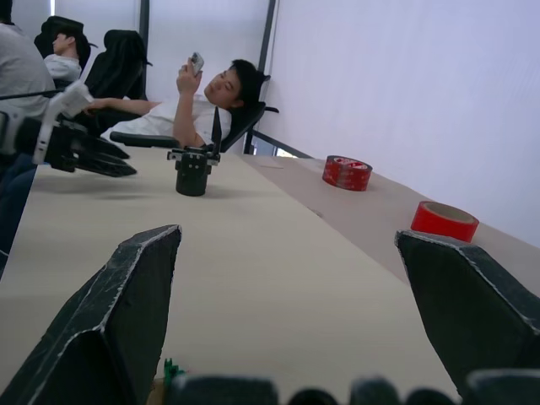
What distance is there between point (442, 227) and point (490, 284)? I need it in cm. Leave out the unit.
50.8

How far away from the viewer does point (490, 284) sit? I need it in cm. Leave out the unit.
6.6

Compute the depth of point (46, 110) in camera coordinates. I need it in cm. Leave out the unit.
43.7

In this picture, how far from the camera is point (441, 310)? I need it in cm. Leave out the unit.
8.1

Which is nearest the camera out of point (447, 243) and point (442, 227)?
point (447, 243)

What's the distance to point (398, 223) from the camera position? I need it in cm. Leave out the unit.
58.0

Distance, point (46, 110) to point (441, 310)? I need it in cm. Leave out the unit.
51.5

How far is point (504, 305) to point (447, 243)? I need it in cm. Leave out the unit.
2.1

